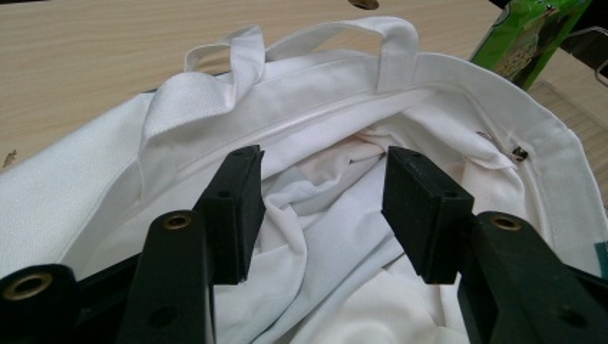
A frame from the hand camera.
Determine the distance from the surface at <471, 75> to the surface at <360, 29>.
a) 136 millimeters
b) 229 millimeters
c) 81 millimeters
c)
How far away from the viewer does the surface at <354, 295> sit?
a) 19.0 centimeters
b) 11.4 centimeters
a)
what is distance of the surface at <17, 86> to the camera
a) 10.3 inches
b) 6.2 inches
a)
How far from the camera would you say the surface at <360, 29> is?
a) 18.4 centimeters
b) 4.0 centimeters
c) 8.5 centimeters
a)
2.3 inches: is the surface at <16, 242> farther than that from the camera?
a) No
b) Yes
b)
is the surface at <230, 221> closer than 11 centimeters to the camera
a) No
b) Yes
b)
